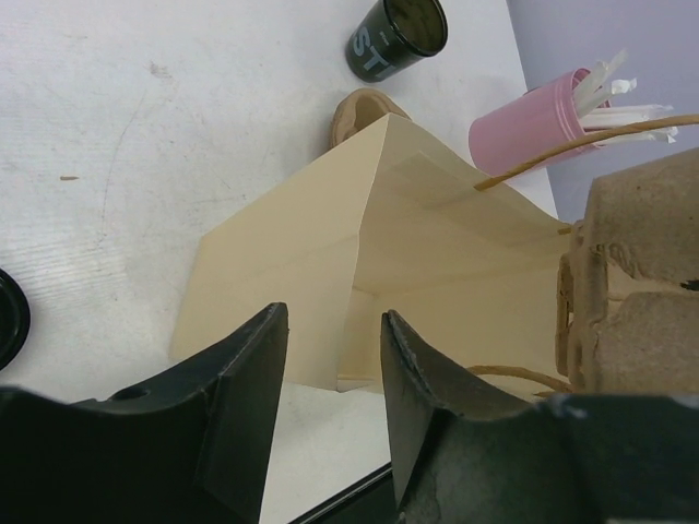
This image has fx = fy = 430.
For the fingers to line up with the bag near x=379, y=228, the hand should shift 1 inch right.
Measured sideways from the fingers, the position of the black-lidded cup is 2 inches right.
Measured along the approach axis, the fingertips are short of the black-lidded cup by 15 inches.
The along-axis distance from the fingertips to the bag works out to 5 inches.
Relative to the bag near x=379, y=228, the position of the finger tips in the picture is lower.
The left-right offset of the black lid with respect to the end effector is 8 inches left.
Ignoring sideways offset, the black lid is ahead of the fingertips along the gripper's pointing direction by 3 inches.
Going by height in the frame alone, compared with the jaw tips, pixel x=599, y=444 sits lower.
